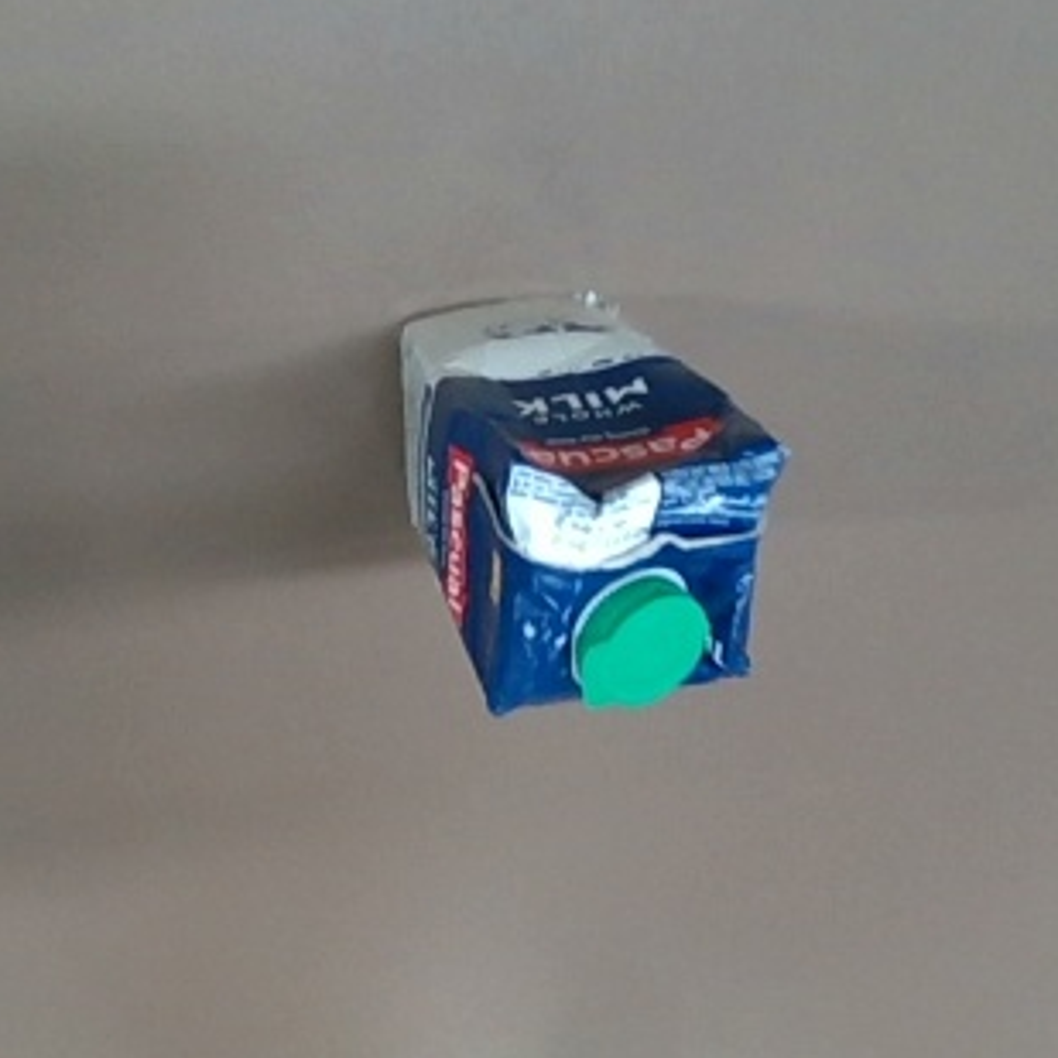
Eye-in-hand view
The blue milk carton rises 20.6 cm from the tabletop.
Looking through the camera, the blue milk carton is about 29.0 cm away.
